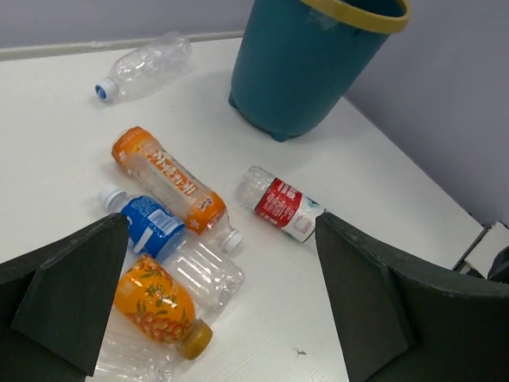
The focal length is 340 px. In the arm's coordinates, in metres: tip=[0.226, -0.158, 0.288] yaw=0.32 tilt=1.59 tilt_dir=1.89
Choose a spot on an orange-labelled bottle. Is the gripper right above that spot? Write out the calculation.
Orange-labelled bottle: pixel (152, 300)
Where the gripper would land: (147, 360)
Error right in the image ≈ -0.008 m
Error up in the image ≈ 0.043 m
Image right, in the arm's axes = (cos(yaw), sin(yaw)) = (cos(0.32), sin(0.32)) = (0.949, 0.315)
Image up, in the arm's axes = (-sin(yaw), cos(yaw)) = (-0.315, 0.949)
Move = error right × image right + error up × image up = -0.008 × (0.949, 0.315) + 0.043 × (-0.315, 0.949) = (-0.021, 0.038) m
New position = tip + move = (0.226, -0.158) + (-0.021, 0.038) = (0.205, -0.120) m
Length of the move = √((-0.021)² + 0.038²) = 0.043 m
Lined up (within 0.02 m)? 0.043 ≥ 0.02, so no
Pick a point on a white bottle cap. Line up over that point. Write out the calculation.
White bottle cap: pixel (110, 192)
Where the gripper would land: (147, 360)
Error right in the image ≈ -0.079 m
Error up in the image ≈ 0.183 m
Image right, in the arm's axes = (cos(yaw), sin(yaw)) = (cos(0.32), sin(0.32)) = (0.949, 0.315)
Image up, in the arm's axes = (-sin(yaw), cos(yaw)) = (-0.315, 0.949)
Move = error right × image right + error up × image up = -0.079 × (0.949, 0.315) + 0.183 × (-0.315, 0.949) = (-0.133, 0.149) m
New position = tip + move = (0.226, -0.158) + (-0.133, 0.149) = (0.093, -0.009) m
Length of the move = √((-0.133)² + 0.149²) = 0.200 m
Lined up before moving (within 0.02 m)? 0.200 ≥ 0.02, so no
